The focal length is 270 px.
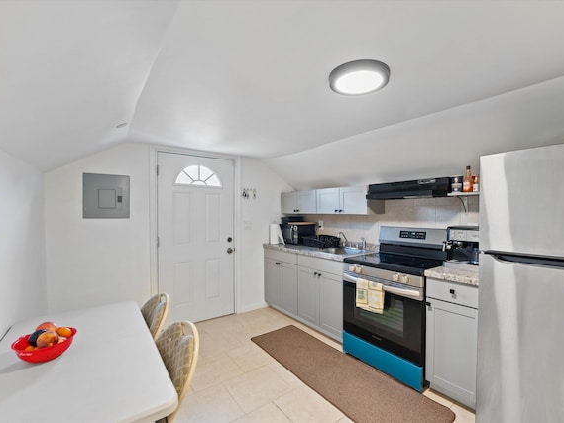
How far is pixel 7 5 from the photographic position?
23.0 inches

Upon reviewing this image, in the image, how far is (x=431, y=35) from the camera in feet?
3.69

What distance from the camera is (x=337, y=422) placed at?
6.07 feet

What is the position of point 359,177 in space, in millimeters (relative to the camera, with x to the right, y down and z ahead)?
(954, -412, 3290)

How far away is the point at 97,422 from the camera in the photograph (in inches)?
37.4

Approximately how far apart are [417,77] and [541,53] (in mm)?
529

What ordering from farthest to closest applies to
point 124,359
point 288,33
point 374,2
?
point 124,359
point 288,33
point 374,2

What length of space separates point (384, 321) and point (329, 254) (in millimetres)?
887

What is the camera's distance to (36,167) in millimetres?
2283

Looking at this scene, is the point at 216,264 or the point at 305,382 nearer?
the point at 305,382

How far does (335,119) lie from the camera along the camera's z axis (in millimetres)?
2180

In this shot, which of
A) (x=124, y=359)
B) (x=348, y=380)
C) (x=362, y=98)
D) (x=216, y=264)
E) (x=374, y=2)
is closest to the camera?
(x=374, y=2)

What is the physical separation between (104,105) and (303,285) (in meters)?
2.62

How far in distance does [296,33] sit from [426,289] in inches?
77.9

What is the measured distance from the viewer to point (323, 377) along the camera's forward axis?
2.32m

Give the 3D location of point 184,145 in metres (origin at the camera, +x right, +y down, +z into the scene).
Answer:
(-1.10, -0.76, 3.15)

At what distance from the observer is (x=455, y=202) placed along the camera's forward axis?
2.56 meters

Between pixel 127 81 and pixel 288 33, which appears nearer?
pixel 288 33

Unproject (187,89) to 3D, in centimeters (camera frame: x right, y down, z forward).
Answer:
(-57, -74, 167)

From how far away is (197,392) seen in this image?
2187 millimetres

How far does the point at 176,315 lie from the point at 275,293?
4.18 feet

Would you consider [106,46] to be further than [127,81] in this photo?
No

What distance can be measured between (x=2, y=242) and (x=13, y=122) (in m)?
0.73
